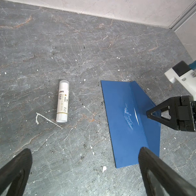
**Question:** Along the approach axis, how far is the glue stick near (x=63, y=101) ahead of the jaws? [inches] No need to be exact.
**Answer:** About 6 in.

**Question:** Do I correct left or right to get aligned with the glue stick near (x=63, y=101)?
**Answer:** Left.

